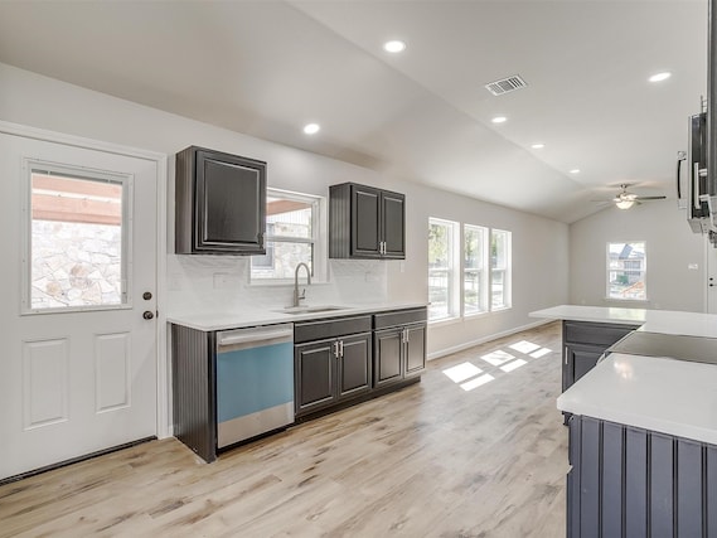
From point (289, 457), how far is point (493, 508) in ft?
4.36

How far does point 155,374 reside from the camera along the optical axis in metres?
3.10

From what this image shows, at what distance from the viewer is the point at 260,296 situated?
12.1 feet

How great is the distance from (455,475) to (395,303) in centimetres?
226

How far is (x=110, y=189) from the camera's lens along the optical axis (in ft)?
9.55

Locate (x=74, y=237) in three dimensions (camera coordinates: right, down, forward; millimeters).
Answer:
(-1858, -207, 2764)

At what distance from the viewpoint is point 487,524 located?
2.02 meters

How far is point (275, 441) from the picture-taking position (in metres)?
3.04

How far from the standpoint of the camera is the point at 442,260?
238 inches

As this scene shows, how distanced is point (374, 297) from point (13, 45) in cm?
355

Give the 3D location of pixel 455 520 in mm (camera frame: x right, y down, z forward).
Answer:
(494, 1277, 2054)

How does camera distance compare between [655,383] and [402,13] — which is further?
[402,13]

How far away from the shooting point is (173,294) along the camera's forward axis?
3.18 metres

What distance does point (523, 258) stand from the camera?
8162 mm

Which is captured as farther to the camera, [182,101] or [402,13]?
[182,101]

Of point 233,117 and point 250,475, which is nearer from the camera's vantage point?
point 250,475

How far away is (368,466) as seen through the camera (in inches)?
103

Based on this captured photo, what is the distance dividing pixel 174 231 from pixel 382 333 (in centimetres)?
204

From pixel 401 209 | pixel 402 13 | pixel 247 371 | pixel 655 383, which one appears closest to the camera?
pixel 655 383

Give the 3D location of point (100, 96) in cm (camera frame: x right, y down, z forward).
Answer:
(-173, -116, 282)

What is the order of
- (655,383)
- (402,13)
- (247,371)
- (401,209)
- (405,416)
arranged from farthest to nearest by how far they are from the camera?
(401,209) > (405,416) > (247,371) > (402,13) > (655,383)

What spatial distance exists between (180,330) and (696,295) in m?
9.96

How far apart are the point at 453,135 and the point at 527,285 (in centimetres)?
499
